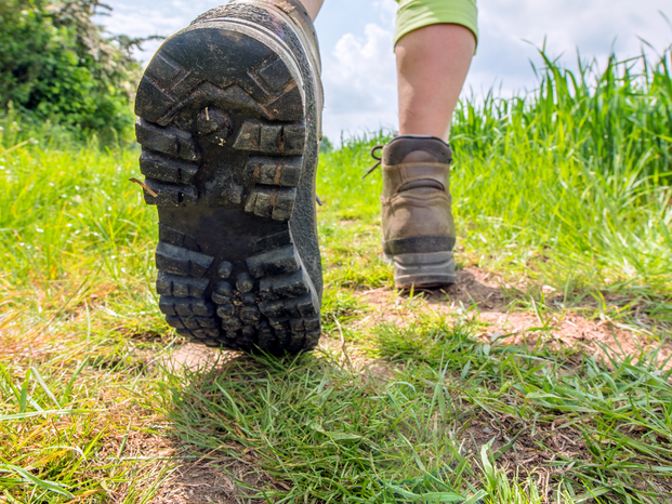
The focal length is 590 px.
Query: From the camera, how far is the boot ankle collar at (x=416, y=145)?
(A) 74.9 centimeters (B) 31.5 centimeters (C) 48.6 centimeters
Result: (A) 74.9 centimeters
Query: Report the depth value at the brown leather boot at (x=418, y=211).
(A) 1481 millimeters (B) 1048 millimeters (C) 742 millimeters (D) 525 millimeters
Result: (C) 742 millimeters
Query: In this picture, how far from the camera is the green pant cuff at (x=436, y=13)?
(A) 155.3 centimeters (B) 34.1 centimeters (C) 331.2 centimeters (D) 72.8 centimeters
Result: (D) 72.8 centimeters
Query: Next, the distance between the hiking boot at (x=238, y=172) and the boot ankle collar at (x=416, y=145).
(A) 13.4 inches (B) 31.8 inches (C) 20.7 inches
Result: (A) 13.4 inches
